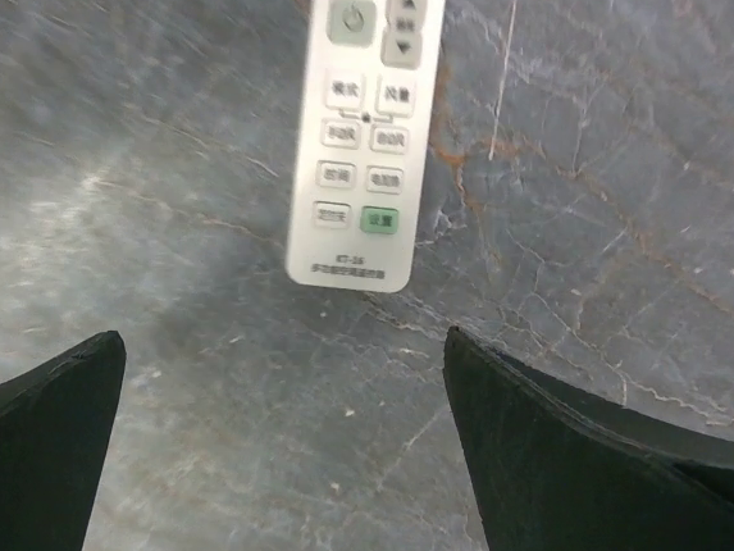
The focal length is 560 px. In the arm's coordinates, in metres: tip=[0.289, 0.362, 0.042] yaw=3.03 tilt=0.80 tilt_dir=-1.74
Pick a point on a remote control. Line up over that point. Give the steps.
Remote control: at (378, 8)
Going straight down, the gripper lands at: (278, 325)
Gap right in the picture ≈ 0.026 m
Gap up in the picture ≈ 0.088 m
Picture right, in the arm's axes = (cos(yaw), sin(yaw)) = (cos(3.03), sin(3.03)) = (-0.994, 0.111)
Picture up, in the arm's axes = (-sin(yaw), cos(yaw)) = (-0.111, -0.994)
Move = gap right * picture right + gap up * picture up = 0.026 * (-0.994, 0.111) + 0.088 * (-0.111, -0.994) = (-0.036, -0.085) m
Goal = tip + move = (0.289, 0.362) + (-0.036, -0.085) = (0.253, 0.277) m
Distance to move = sqrt((-0.036)^2 + (-0.085)^2) = 0.092 m
Lined up already (within 0.02 m)? 0.092 >= 0.02, so no
